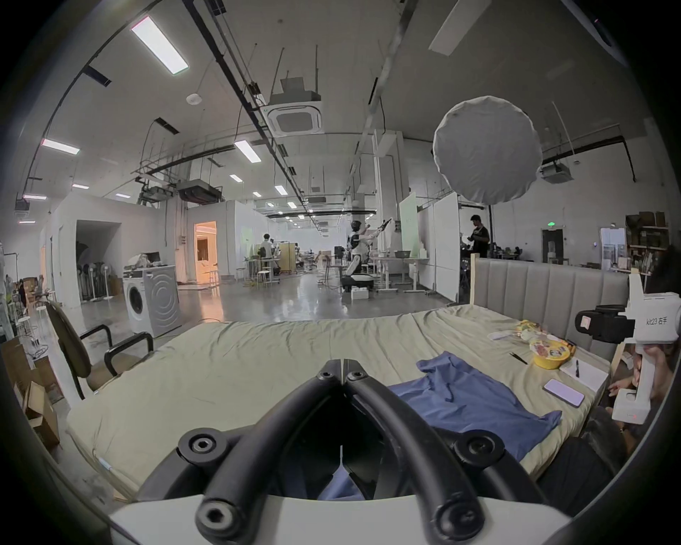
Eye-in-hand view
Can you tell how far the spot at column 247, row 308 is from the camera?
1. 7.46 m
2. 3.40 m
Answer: 2.
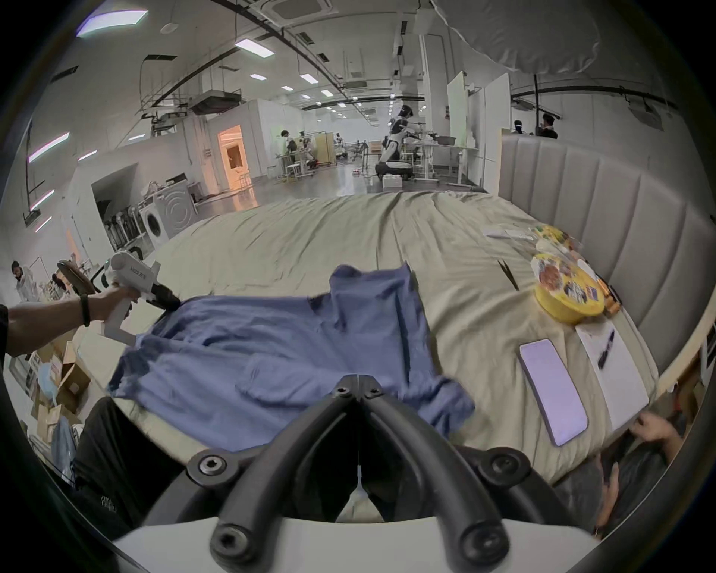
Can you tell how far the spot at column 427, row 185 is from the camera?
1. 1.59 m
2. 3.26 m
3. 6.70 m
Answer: 2.
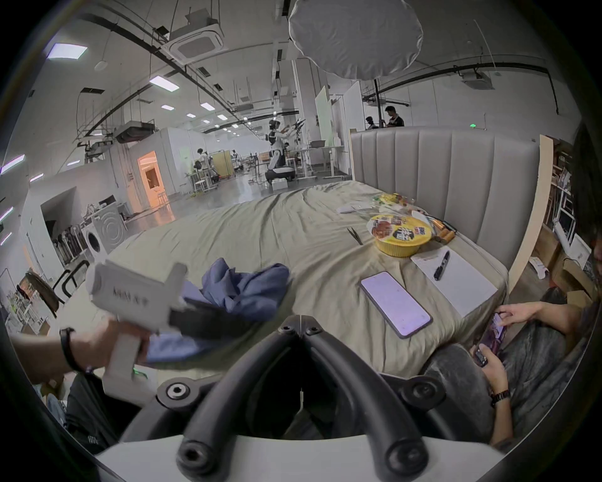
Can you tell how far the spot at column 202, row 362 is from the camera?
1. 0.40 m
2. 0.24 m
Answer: 2.
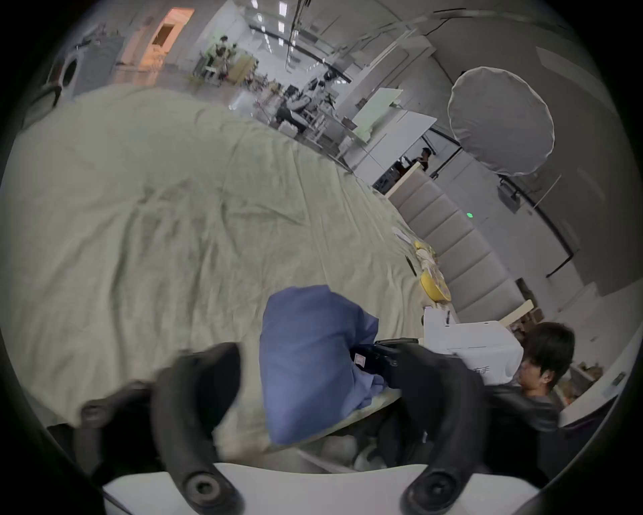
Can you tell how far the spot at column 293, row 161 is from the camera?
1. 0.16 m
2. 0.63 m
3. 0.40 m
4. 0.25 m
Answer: 2.
